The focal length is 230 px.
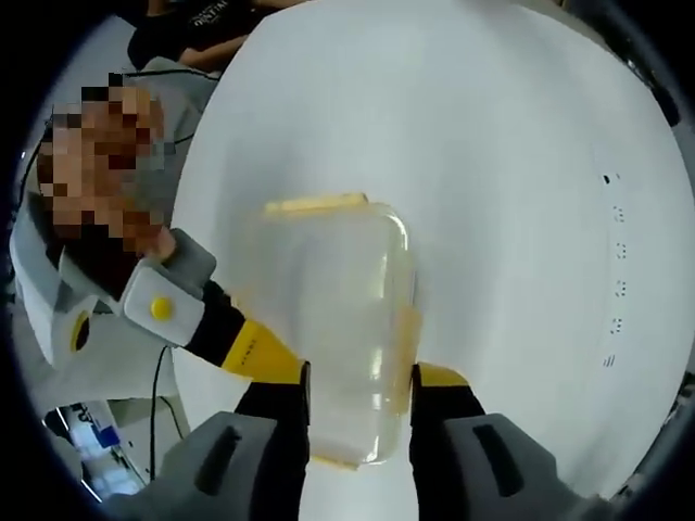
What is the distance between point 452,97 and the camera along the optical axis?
6.95 inches

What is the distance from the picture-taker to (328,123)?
207 mm

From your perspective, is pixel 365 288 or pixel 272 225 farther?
pixel 272 225

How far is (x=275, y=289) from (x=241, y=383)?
0.435ft

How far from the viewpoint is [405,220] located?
0.608ft

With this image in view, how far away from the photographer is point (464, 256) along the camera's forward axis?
6.79 inches

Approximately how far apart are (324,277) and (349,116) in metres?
0.164

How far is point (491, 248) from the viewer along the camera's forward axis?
0.547 feet

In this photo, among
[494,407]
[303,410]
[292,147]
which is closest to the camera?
[303,410]

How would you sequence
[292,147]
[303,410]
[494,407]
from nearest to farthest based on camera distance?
[303,410] < [494,407] < [292,147]

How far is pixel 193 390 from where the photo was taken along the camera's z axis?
24.6 centimetres

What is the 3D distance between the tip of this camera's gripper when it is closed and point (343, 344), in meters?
0.066

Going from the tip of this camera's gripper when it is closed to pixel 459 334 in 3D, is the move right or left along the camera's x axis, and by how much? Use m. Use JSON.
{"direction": "right", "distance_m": 0.075}

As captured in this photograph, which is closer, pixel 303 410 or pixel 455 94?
pixel 303 410

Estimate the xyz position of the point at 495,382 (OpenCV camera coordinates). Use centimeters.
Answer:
(12.5, 10.7, 15.8)

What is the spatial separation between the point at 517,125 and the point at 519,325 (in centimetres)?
19.6

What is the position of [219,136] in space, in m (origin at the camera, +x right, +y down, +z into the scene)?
(-0.194, -0.182, 0.250)

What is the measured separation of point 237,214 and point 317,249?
0.114m

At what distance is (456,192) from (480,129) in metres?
0.077

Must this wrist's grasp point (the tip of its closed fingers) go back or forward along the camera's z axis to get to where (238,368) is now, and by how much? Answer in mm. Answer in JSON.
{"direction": "back", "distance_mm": 39}

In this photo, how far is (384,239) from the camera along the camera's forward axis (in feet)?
0.591

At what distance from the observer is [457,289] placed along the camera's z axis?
0.173 metres

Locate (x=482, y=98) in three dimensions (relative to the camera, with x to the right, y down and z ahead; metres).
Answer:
(0.134, -0.175, 0.169)

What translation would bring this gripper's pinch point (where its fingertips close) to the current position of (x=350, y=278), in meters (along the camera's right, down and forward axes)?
(-0.016, -0.043, 0.058)

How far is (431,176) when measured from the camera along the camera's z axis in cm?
18.1

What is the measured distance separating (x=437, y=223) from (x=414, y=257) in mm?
35

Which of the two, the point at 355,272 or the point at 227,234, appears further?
the point at 227,234
